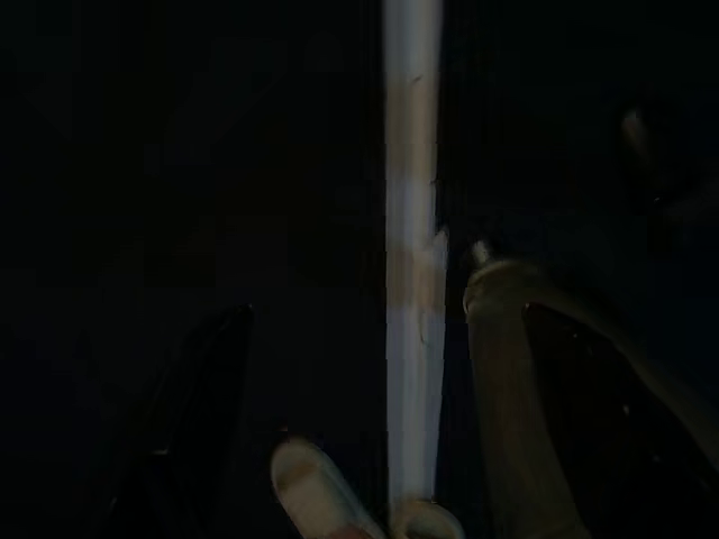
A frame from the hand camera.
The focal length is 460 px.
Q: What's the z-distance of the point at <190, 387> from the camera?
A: 77 millimeters
